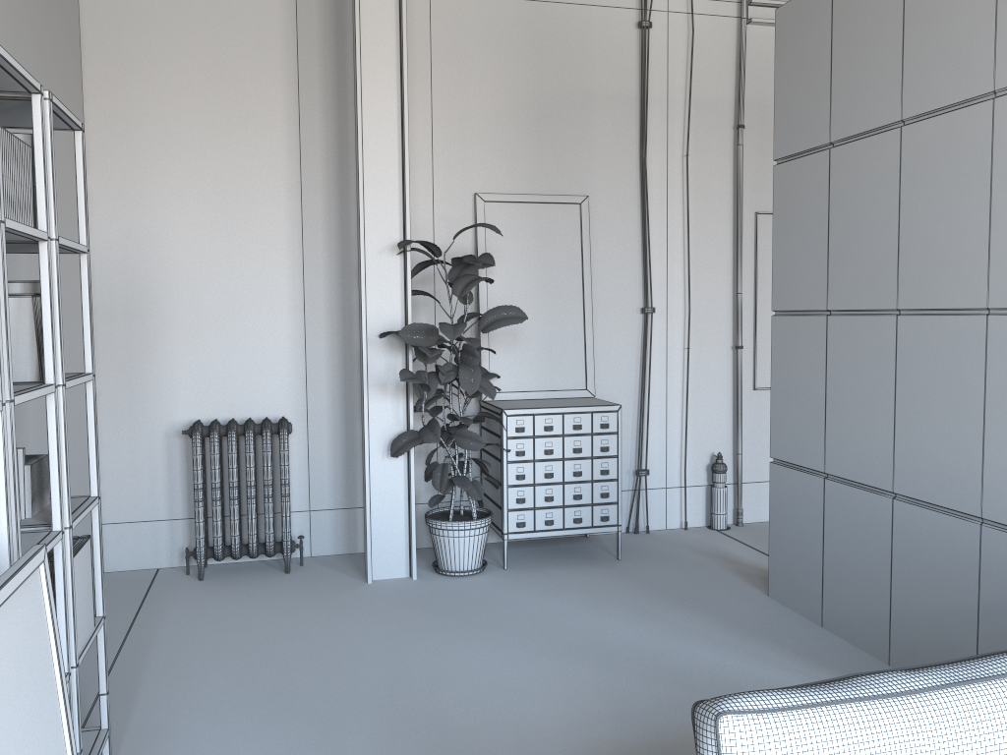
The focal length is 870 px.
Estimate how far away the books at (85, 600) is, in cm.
278.2
